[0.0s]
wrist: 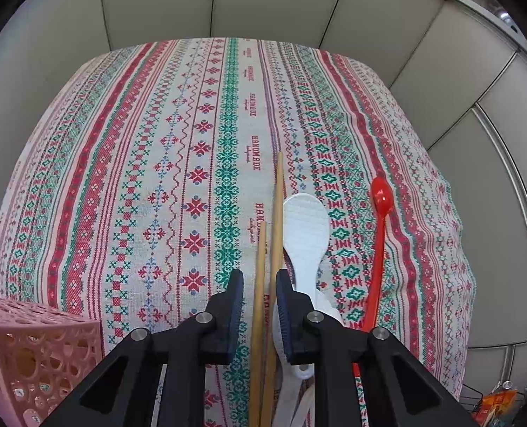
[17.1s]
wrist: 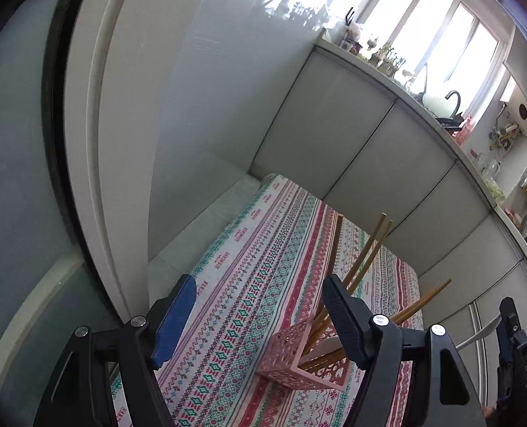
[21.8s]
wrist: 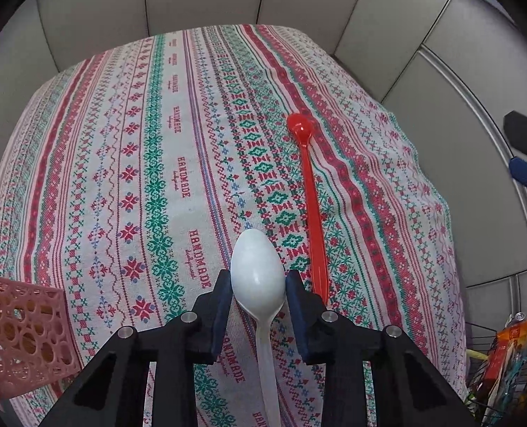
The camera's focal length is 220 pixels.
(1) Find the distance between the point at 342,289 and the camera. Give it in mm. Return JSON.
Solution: {"estimate_mm": 148}
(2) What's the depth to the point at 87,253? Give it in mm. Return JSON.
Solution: {"estimate_mm": 123}
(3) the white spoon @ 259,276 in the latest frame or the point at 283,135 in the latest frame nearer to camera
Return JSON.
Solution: {"estimate": "white spoon @ 259,276 in the latest frame"}
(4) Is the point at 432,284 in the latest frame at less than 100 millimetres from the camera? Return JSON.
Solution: {"estimate": false}
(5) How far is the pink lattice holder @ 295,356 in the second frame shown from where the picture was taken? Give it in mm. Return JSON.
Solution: {"estimate_mm": 173}
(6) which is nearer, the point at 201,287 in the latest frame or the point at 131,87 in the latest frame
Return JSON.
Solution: {"estimate": "point at 201,287 in the latest frame"}
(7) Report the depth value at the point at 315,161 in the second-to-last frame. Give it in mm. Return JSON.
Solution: {"estimate_mm": 970}
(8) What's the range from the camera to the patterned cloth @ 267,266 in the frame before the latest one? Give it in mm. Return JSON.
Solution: {"estimate_mm": 371}
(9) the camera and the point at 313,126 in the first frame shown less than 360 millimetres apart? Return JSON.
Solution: {"estimate": true}
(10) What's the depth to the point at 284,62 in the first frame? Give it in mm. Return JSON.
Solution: {"estimate_mm": 269}
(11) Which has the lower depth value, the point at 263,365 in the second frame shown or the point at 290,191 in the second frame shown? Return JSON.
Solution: {"estimate": "point at 263,365 in the second frame shown"}
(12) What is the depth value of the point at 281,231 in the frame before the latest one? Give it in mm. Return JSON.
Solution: {"estimate_mm": 448}
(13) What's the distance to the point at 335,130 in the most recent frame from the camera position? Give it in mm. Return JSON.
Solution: {"estimate_mm": 213}
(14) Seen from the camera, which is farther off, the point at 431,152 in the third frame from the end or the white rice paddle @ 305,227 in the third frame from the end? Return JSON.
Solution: {"estimate": "point at 431,152 in the third frame from the end"}
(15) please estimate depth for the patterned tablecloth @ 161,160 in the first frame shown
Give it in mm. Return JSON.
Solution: {"estimate_mm": 167}
